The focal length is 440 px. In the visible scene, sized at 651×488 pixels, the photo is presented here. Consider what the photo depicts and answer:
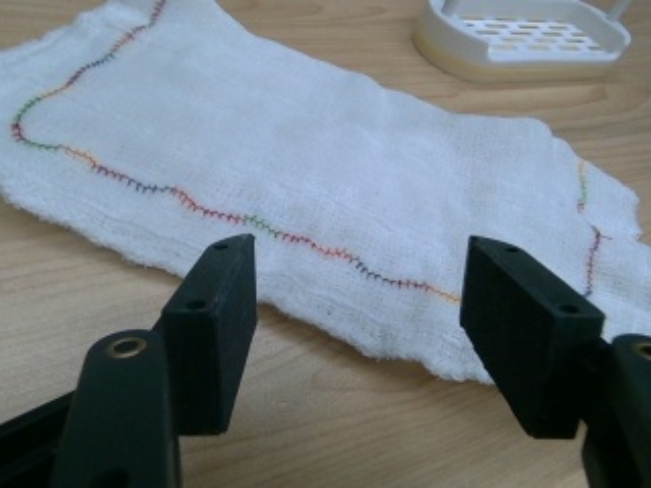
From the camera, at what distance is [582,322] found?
0.225 ft

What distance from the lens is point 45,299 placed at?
0.421 ft

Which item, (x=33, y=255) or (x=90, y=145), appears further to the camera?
(x=90, y=145)

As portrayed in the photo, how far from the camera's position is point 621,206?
21.4cm

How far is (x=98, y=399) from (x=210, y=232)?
9.9 cm

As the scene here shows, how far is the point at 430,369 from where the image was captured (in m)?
0.139

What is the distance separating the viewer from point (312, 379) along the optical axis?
5.28 inches

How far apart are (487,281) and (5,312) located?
0.423ft

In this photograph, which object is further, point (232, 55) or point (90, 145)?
point (232, 55)

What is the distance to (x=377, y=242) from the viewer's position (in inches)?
6.42

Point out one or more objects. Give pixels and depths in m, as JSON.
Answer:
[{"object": "cloth", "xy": [293, 173], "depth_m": 0.173}]

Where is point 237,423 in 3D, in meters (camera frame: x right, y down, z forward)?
(-0.025, 0.050, 0.121)

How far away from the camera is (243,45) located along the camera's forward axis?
216mm

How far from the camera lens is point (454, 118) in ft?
0.727

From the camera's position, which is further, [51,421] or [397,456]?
[397,456]

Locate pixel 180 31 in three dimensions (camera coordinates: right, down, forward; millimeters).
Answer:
(-69, -100, 206)

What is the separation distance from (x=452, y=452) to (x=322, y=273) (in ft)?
0.223

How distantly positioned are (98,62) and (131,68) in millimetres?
14
